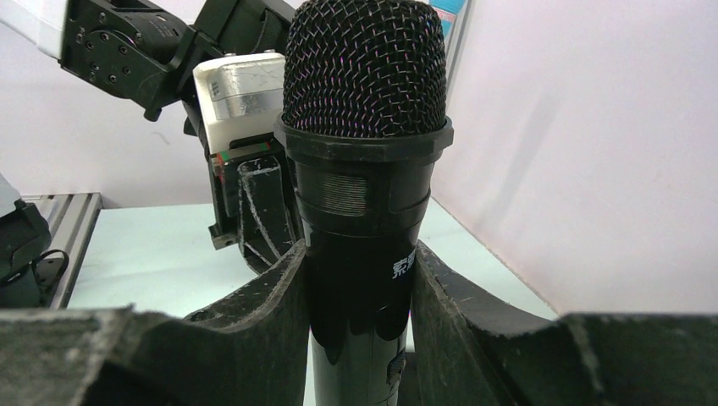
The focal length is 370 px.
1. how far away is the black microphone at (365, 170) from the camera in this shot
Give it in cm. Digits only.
9.1
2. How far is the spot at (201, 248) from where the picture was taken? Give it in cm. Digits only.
61.5
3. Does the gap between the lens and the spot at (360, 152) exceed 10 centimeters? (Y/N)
N.
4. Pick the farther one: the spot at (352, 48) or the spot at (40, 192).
spot at (40, 192)
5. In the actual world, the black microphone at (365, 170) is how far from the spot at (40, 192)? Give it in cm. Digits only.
82.9
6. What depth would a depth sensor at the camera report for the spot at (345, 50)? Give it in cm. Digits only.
8.2
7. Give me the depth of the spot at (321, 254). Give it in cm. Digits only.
11.1
